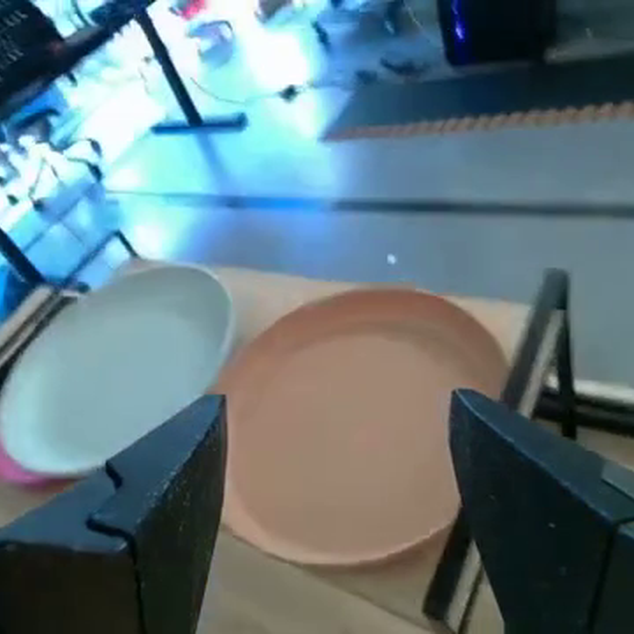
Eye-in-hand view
How far does the arm still need to advance before the fingertips are even with the tan plate seen at (339, 384)?
(1) 18 in
(2) 9 in
Answer: (2)
Within 2 in, is the end effector aimed at the tan plate seen at (339, 384)?
(1) Yes
(2) No
Answer: (2)
